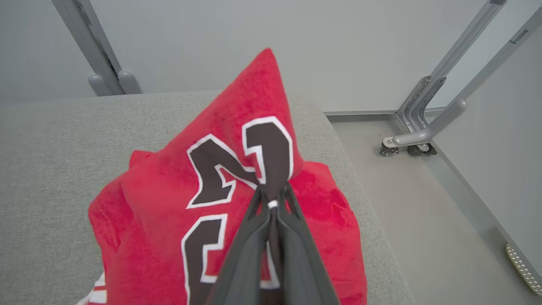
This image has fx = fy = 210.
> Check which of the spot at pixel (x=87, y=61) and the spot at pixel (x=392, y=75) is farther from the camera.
Out of the spot at pixel (x=87, y=61) and the spot at pixel (x=392, y=75), the one further from the camera is the spot at pixel (x=392, y=75).
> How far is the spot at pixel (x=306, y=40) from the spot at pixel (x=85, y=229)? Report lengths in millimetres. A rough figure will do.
distance from the spot at pixel (x=306, y=40) to the spot at pixel (x=85, y=229) is roughly 619 millimeters
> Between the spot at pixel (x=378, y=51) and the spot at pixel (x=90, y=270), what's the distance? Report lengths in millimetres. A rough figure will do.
The estimated distance from the spot at pixel (x=90, y=270) to the spot at pixel (x=378, y=51) is 803 millimeters.
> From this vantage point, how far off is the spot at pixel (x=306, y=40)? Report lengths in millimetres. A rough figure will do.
The scene depth at the spot at pixel (x=306, y=40) is 588 millimeters.
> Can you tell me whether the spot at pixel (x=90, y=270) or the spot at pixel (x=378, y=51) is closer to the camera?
Measured from the camera, the closer of the spot at pixel (x=90, y=270) and the spot at pixel (x=378, y=51) is the spot at pixel (x=90, y=270).
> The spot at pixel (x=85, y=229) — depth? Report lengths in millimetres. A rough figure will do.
The image puts the spot at pixel (x=85, y=229) at a depth of 191 millimeters.
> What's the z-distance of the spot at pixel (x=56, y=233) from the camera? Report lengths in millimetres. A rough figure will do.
The distance from the camera to the spot at pixel (x=56, y=233) is 185 millimeters.
